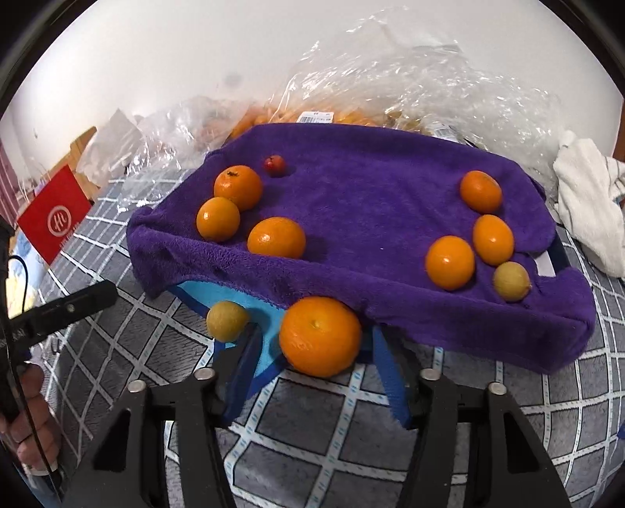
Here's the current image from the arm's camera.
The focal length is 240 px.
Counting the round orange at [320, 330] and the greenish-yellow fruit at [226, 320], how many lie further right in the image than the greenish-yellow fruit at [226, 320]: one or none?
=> one
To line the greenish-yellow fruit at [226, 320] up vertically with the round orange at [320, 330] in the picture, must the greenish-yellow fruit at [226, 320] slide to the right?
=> yes
